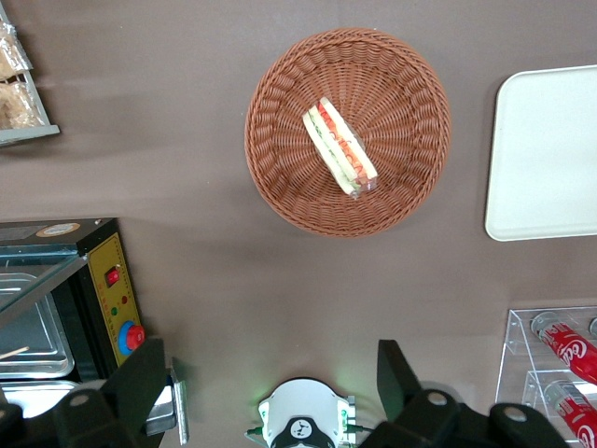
Q: The sandwich at 340,147 and the basket at 280,177: which is further from the camera? Answer in a sentence.
A: Comparing the basket at 280,177 and the sandwich at 340,147, the more distant object is the basket.
Q: Hey, how wide's the basket at 280,177? Roughly is fine. Answer in a sentence.
A: The width across the basket at 280,177 works out to 11in.
Q: What depth would a depth sensor at the camera report for the tray at 550,149? Roughly is fine. Answer in a sentence.
A: From the lens, the tray at 550,149 is about 22in away.
